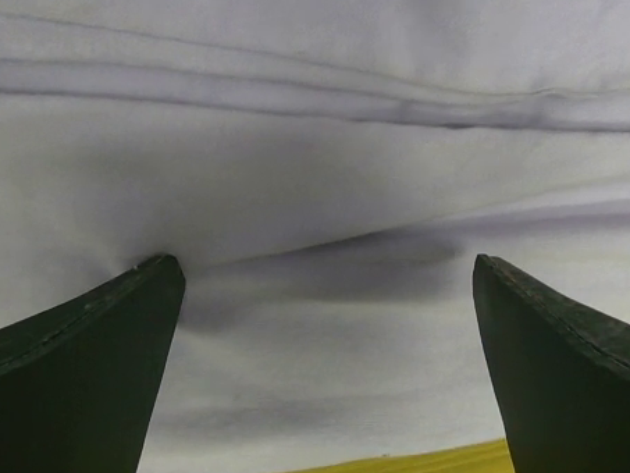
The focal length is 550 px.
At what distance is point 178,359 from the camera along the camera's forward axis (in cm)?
17.0

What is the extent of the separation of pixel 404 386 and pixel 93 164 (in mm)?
121

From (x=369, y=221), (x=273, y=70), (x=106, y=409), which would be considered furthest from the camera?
(x=369, y=221)

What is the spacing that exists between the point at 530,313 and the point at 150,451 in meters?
0.135

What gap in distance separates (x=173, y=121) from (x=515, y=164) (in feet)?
0.322

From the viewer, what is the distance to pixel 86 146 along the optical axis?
0.460ft

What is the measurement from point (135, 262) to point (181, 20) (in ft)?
0.218

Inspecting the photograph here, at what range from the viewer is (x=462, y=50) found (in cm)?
14.3

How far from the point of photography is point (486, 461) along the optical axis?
21.0cm

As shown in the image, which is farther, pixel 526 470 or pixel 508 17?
pixel 508 17

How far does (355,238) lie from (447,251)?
30 mm

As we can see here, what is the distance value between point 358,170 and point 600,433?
0.094 meters

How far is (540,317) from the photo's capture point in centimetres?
9.9

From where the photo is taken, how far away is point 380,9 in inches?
5.34

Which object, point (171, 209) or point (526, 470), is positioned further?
point (171, 209)

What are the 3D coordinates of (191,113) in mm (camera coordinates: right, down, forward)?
(-32, -32, 140)

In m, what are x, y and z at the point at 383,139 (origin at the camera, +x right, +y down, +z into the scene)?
(0.019, -0.027, 0.150)

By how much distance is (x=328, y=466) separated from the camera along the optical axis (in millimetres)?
198

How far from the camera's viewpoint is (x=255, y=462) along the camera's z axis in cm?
19.2

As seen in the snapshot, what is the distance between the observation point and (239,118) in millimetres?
142

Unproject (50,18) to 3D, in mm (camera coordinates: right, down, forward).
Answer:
(-61, -51, 127)

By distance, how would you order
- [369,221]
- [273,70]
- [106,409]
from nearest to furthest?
1. [106,409]
2. [273,70]
3. [369,221]
